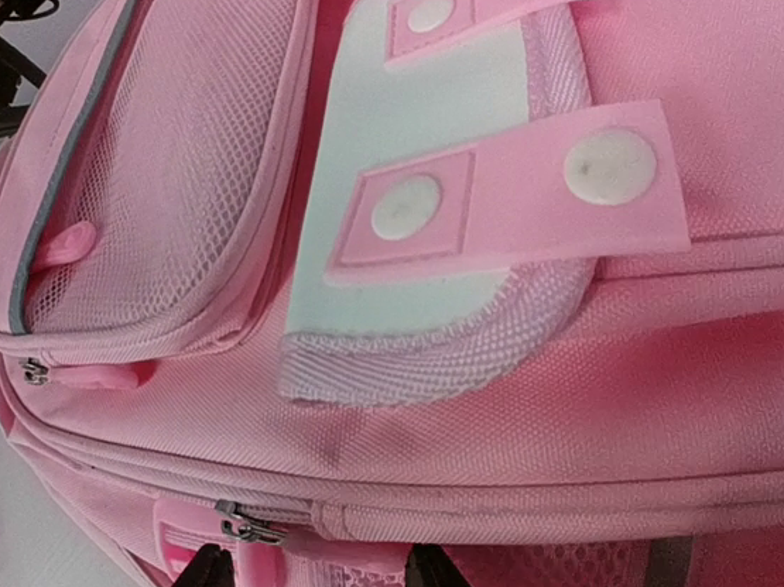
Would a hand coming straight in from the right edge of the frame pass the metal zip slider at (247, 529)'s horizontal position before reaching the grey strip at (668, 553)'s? no
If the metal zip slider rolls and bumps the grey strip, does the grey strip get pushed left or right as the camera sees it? right
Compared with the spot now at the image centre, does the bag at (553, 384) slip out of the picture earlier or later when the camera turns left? earlier
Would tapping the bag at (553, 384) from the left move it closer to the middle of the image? no
